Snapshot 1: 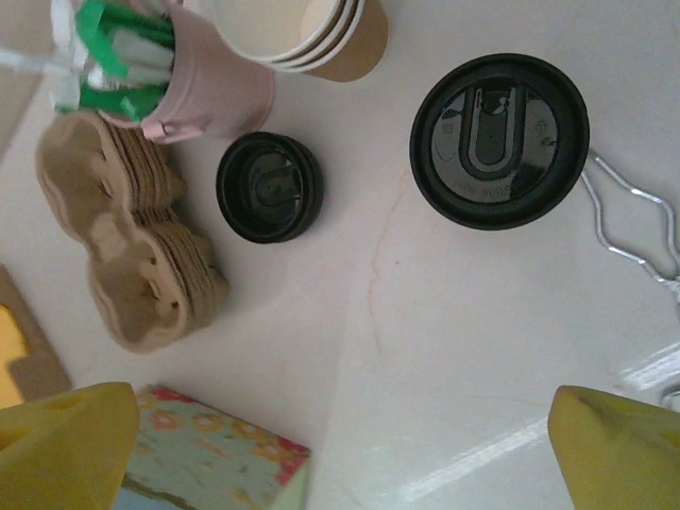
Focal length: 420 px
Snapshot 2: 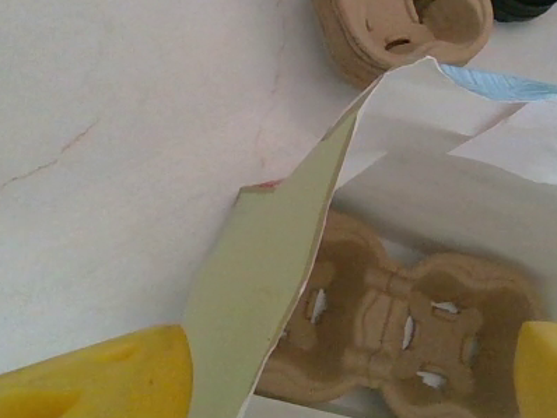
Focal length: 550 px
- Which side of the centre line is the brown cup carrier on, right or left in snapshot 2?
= right
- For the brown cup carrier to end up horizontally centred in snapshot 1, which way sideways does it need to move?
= right
